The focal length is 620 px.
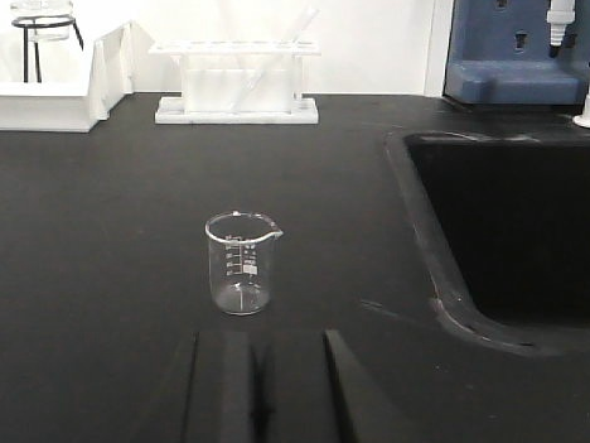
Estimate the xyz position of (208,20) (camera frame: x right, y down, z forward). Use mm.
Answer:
(-128, -298, 917)

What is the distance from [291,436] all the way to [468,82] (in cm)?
82.2

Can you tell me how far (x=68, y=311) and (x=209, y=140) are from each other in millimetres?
368

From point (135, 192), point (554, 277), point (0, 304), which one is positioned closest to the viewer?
point (0, 304)

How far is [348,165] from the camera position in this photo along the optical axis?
2.260 feet

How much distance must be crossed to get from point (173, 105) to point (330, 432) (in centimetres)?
80.2

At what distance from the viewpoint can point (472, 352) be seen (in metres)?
0.40

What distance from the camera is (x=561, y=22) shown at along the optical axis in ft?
2.04

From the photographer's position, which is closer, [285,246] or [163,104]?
[285,246]

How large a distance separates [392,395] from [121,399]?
0.15m

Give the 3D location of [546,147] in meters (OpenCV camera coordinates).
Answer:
(0.302, -0.090, 0.775)

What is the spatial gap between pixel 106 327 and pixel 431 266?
0.25m

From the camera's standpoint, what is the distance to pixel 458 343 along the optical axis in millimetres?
408

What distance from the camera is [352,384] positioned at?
0.336 ft

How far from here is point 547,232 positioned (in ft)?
2.69

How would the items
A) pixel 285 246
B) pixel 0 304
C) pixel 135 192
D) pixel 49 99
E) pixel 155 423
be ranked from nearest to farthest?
pixel 155 423 → pixel 0 304 → pixel 285 246 → pixel 135 192 → pixel 49 99

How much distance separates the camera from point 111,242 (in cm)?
52.0

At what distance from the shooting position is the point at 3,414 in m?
0.34

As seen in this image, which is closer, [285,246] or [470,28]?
[285,246]

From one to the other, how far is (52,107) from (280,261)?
0.43 m

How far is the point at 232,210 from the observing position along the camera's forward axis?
581mm

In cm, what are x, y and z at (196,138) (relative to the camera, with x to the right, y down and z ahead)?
(-12.3, -10.4, 76.7)

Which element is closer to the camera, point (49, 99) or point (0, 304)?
point (0, 304)
